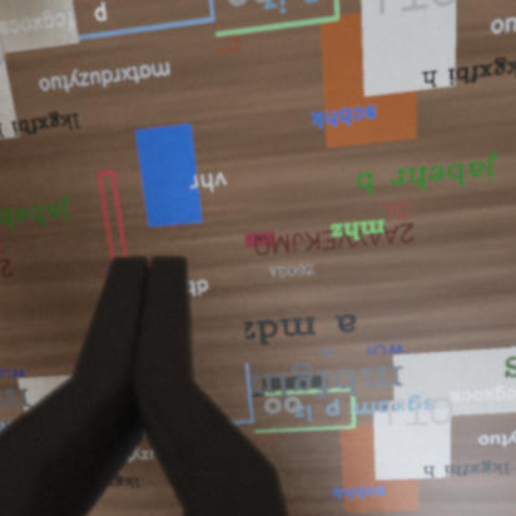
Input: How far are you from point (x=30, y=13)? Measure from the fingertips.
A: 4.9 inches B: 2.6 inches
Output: A
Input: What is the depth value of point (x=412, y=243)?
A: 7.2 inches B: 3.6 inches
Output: A
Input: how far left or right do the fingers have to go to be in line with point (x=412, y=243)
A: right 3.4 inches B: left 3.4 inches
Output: A
